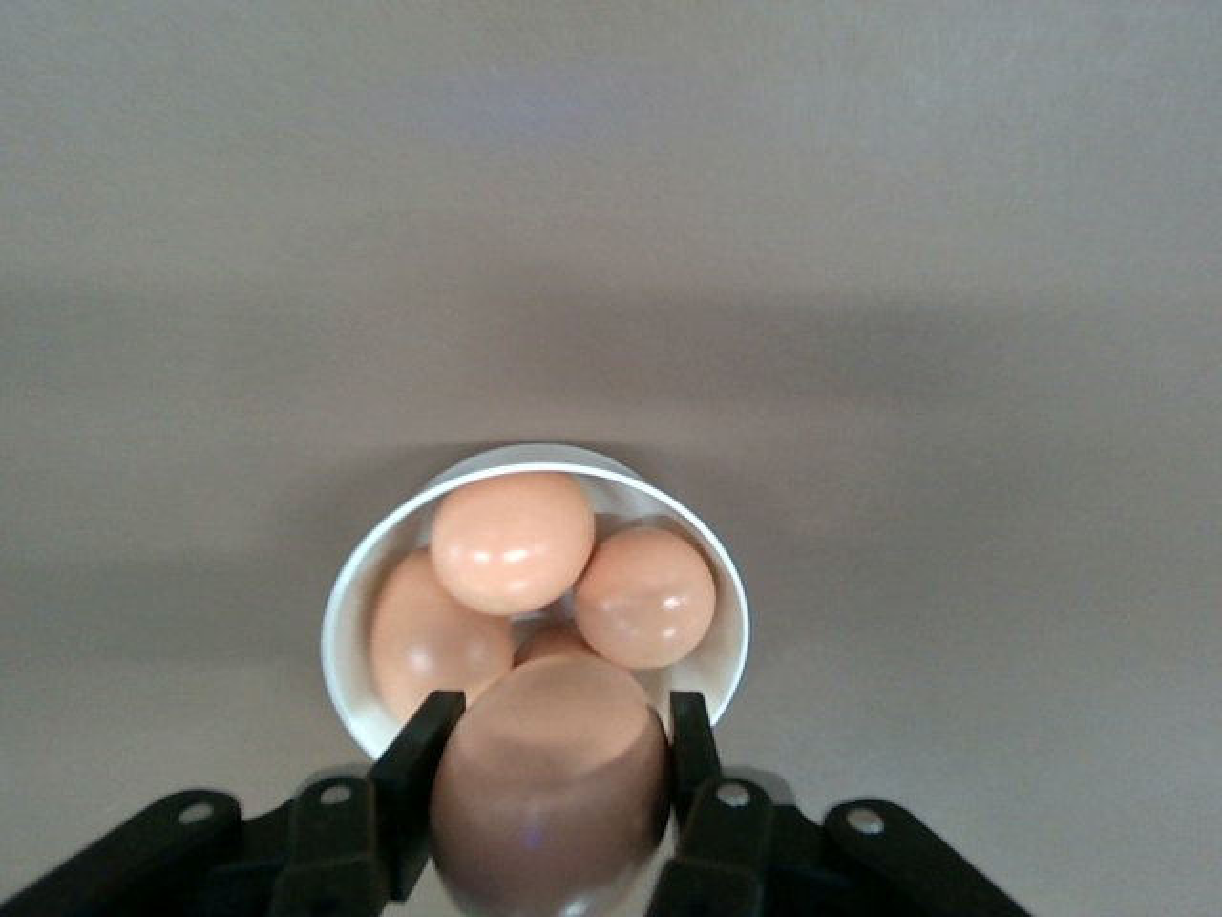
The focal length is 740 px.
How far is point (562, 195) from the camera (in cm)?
20.2
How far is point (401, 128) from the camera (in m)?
0.191
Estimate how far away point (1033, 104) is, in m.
0.207
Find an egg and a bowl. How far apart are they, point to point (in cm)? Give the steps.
Egg: at (646, 591), depth ≈ 19.8 cm
Bowl: at (375, 553), depth ≈ 20.5 cm
Offset across the image ≈ 7.6 cm
Depth offset = 20.5 - 19.8 = 0.7 cm
Total distance = sqrt(offset across the image^2 + depth offset^2) = sqrt(7.6^2 + 0.7^2) = 7.6 cm
